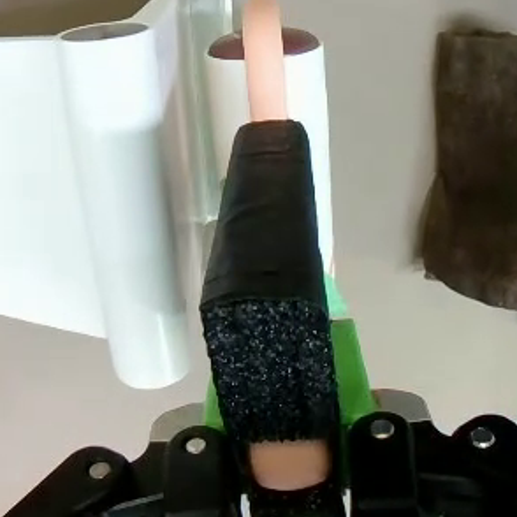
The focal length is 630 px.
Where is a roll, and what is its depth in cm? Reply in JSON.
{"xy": [109, 62], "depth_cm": 14.9}
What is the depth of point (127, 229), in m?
0.168
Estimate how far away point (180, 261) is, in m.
0.187
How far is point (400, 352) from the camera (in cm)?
44.2
